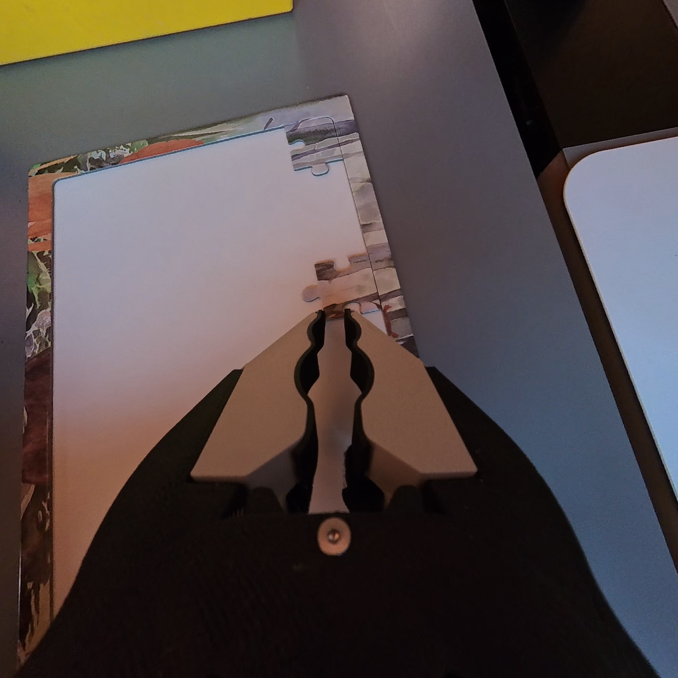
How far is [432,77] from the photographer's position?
18.7 cm

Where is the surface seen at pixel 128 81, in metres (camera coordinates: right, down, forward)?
(-0.148, -0.182, 0.201)

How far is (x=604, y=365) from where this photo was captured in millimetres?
148

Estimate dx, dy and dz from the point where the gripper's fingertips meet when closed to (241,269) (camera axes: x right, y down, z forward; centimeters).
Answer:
(-5.6, -2.8, 1.4)

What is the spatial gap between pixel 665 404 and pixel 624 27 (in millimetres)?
240

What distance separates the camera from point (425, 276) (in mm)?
160

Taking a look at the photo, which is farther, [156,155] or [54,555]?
[156,155]

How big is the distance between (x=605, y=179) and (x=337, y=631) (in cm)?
23.5

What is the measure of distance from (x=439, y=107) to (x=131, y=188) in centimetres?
20.4

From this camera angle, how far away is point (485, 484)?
0.062m

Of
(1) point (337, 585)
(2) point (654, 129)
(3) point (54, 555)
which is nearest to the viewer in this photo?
(1) point (337, 585)

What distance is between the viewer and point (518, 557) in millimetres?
50

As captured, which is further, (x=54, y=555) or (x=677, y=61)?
(x=677, y=61)

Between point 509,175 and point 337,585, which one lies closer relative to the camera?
point 337,585

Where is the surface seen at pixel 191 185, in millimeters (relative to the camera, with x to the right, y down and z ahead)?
(-94, -98, 181)

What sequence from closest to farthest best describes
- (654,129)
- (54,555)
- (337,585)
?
(337,585) → (54,555) → (654,129)

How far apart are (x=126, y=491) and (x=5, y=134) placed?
0.289 meters

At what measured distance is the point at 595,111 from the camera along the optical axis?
0.571ft

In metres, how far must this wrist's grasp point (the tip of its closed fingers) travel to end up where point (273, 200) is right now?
0.085

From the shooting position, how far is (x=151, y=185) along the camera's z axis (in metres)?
0.182

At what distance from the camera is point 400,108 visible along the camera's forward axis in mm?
184

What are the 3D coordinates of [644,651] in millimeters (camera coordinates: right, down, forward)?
(130, 133, 121)

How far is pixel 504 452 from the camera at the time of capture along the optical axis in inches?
2.71

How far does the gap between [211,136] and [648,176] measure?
0.262 meters

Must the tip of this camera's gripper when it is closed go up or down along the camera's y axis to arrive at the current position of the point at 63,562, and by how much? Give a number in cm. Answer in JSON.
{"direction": "down", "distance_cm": 12.4}

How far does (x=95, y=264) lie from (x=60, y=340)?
0.049 metres

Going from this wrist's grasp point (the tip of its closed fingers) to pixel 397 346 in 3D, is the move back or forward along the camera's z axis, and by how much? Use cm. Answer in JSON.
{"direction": "back", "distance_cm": 4.7}
